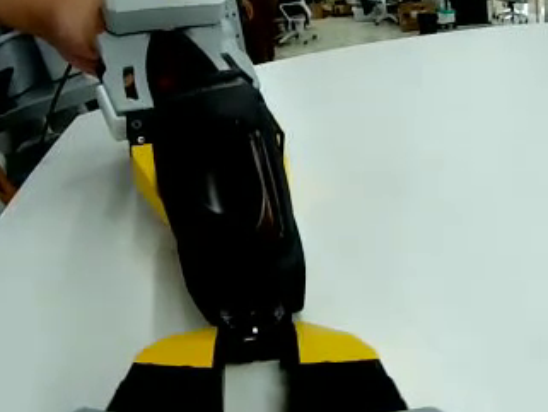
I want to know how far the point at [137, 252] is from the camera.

Approx. 0.190 metres.

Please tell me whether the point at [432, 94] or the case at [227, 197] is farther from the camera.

The point at [432, 94].

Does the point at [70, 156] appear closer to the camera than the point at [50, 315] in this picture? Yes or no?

No.

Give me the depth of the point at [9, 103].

Approx. 0.915 metres.

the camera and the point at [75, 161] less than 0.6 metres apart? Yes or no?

Yes.

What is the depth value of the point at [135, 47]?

Approx. 0.190 metres.

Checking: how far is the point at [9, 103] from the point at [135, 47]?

Approx. 1.088 metres.

